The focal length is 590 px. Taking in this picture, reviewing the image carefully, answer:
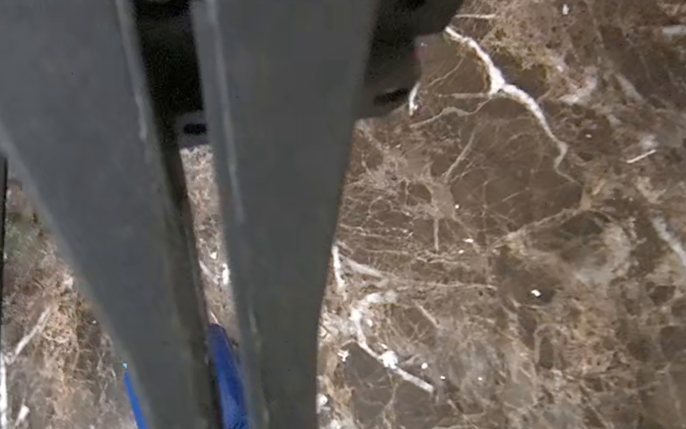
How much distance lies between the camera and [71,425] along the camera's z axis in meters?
0.299

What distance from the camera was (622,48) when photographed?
0.337 meters

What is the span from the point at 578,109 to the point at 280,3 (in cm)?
28.3

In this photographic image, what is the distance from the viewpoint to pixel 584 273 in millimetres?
274

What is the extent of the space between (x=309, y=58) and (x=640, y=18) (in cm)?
32.3

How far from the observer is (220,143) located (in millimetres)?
71

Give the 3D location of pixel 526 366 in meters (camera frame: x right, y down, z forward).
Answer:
(0.077, 0.062, 0.257)

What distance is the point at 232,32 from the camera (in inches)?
2.74

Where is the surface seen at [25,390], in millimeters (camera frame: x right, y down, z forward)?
(-190, 98, 320)

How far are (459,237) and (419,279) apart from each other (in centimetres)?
2.8

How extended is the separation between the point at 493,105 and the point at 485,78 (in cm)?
2.0

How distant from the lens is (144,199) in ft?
0.227

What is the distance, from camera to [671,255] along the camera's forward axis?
26.9cm

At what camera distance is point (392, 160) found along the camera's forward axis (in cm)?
33.8

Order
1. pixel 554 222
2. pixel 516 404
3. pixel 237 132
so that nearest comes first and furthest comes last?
1. pixel 237 132
2. pixel 516 404
3. pixel 554 222

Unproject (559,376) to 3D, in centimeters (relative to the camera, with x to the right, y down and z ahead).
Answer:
(8.8, 6.4, 25.2)

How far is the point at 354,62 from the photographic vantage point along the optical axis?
74mm

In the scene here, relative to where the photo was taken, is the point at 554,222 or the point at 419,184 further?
the point at 419,184

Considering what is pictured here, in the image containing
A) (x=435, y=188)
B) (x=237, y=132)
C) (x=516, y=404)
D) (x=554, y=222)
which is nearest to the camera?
(x=237, y=132)

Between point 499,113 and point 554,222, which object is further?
point 499,113

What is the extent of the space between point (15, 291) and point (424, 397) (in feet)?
0.917

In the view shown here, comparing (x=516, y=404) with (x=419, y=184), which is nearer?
(x=516, y=404)
